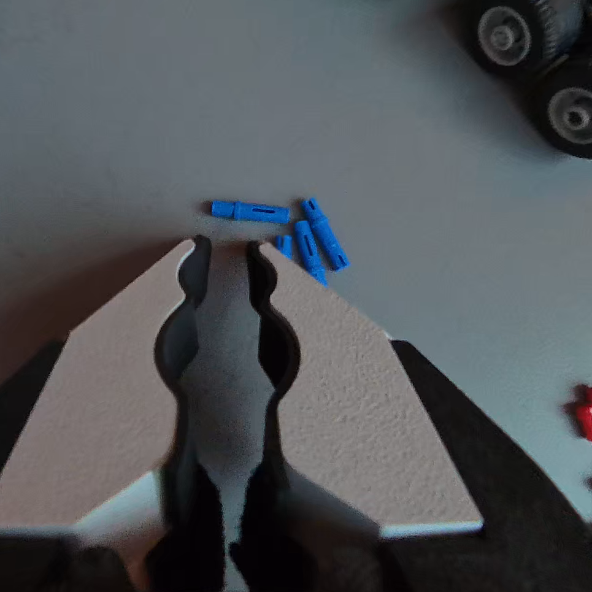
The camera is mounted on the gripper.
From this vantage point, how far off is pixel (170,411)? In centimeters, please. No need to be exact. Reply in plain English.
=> I'd estimate 8 centimeters.
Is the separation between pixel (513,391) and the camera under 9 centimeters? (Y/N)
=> N.
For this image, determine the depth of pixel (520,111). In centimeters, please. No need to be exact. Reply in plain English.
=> Approximately 17 centimeters.
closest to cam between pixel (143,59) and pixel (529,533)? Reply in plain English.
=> It looks like pixel (529,533) is nearer.
